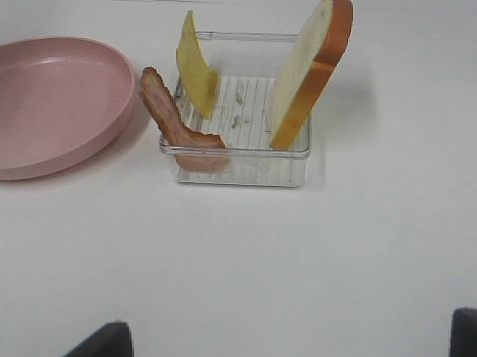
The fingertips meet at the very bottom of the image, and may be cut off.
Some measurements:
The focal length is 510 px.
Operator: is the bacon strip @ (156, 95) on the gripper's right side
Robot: Nope.
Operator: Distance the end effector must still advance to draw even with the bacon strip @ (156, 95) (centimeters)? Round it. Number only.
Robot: 35
